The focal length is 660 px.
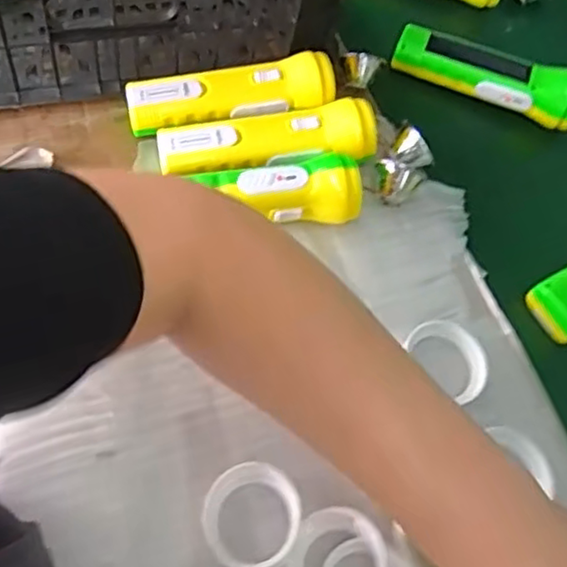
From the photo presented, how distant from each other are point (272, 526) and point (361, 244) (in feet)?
0.629

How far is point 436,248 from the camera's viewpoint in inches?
19.52

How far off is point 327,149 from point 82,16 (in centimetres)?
19.8

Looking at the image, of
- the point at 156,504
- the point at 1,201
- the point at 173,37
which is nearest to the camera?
the point at 1,201

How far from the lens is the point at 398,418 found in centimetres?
31.3

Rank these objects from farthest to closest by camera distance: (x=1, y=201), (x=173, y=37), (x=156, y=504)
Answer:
(x=173, y=37)
(x=156, y=504)
(x=1, y=201)

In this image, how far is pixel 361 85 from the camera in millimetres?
537

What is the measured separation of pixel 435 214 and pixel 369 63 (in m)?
0.136

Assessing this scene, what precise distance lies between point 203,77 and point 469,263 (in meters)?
0.242

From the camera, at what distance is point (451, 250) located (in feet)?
1.630

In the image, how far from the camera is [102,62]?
1.751ft

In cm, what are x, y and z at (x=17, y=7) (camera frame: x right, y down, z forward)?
(-22.4, -23.1, 50.5)

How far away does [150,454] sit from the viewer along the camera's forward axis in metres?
0.415

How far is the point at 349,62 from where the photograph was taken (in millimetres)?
522

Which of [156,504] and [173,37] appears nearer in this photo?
[156,504]

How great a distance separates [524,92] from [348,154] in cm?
17.5

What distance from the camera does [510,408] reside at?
1.489 feet

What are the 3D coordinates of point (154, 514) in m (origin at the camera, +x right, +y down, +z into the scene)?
(-0.074, 0.123, 0.401)

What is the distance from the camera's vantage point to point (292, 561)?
40.0 cm

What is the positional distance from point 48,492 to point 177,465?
0.072 metres

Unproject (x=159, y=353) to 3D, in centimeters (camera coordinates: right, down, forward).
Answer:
(-8.1, 4.1, 43.7)
